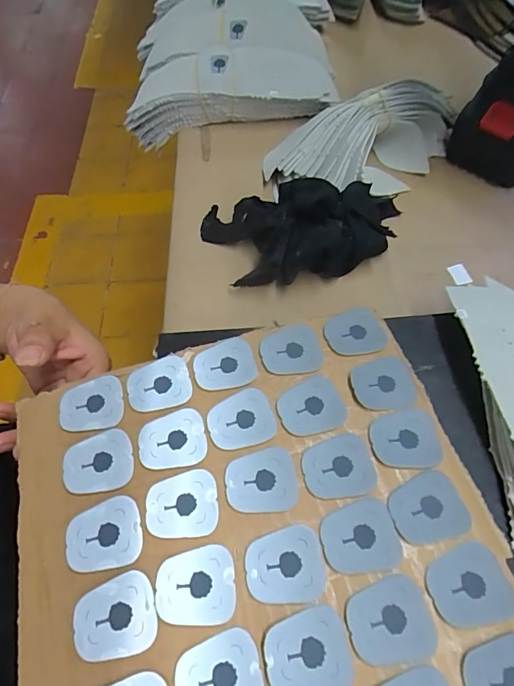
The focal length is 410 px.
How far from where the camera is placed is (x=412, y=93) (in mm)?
368

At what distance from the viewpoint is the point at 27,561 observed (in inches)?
8.55

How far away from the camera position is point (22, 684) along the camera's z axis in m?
0.193

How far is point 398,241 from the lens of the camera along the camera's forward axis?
34.1 centimetres

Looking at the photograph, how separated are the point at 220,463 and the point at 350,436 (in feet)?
0.250

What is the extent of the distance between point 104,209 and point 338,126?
4.232ft

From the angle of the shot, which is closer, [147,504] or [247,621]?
[247,621]

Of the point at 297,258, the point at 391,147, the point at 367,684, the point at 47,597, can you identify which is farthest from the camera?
the point at 391,147

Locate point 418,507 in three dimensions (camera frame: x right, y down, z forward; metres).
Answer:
(0.086, 0.088, 0.220)

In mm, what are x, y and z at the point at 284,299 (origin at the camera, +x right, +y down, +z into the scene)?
(22, -34, 325)

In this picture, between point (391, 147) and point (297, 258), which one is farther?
point (391, 147)

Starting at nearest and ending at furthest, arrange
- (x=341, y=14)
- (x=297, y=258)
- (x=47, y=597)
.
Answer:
(x=47, y=597), (x=297, y=258), (x=341, y=14)

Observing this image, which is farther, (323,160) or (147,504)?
(323,160)

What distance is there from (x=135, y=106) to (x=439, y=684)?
0.494 metres

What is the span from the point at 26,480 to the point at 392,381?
22.6 cm

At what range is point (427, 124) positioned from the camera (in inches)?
15.32

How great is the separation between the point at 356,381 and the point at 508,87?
0.279 m

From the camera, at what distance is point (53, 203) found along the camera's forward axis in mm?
1418

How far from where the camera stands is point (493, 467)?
237 mm

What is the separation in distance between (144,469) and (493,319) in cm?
22.7

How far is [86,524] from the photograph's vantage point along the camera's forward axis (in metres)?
0.221

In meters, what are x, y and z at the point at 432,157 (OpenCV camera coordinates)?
(0.171, -0.182, 0.403)

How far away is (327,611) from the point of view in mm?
199
